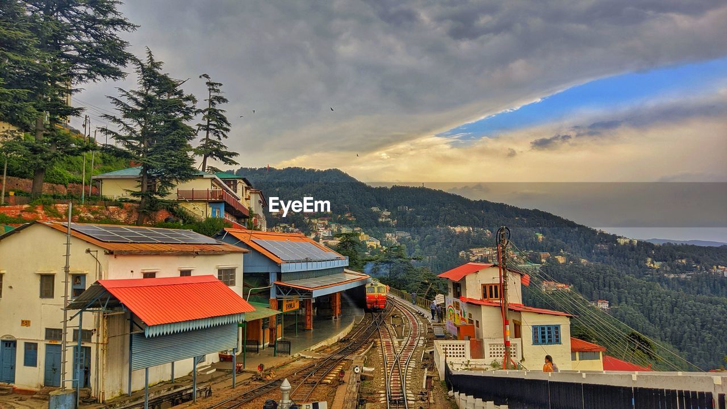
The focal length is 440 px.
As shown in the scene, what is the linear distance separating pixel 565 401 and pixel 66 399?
14.2 m

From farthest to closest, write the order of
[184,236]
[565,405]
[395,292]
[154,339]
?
1. [395,292]
2. [184,236]
3. [154,339]
4. [565,405]

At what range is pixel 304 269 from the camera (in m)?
27.9

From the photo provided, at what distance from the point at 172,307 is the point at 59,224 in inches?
225

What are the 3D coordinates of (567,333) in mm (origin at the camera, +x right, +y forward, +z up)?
(9758, 20875, -6192)

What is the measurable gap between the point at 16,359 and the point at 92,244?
5.43m

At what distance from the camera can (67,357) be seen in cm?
1517

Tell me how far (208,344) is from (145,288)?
3.01 metres

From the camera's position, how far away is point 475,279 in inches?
1032

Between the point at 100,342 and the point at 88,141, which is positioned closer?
the point at 100,342

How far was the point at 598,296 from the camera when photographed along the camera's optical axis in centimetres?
6975

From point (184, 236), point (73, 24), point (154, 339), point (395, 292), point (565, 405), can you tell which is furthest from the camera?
point (395, 292)

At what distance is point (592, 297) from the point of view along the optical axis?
70.4 meters

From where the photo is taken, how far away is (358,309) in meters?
42.5

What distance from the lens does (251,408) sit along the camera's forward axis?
1469 cm

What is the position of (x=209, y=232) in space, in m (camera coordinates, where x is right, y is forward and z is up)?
(-10.69, 30.30, -1.92)

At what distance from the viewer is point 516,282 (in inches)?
1039

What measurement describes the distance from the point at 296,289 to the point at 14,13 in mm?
21724

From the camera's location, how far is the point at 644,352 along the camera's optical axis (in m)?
38.3

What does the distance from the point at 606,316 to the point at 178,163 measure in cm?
5113

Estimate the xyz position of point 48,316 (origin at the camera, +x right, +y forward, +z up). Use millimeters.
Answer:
(-11398, 15766, -4060)

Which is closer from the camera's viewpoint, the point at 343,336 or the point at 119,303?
the point at 119,303

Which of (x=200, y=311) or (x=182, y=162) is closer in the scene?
(x=200, y=311)
